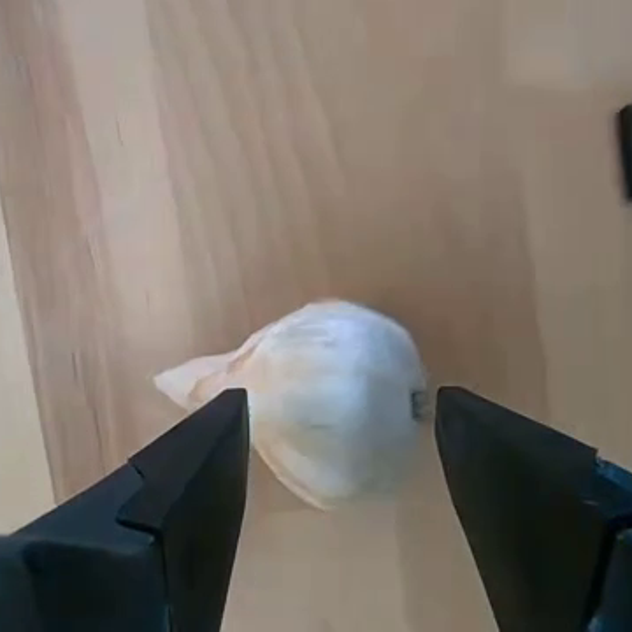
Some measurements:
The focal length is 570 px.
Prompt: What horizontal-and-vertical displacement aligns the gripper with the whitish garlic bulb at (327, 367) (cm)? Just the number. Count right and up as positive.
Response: -0.2, 0.5

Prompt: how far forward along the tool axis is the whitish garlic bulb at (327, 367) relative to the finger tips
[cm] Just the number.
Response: 1.3

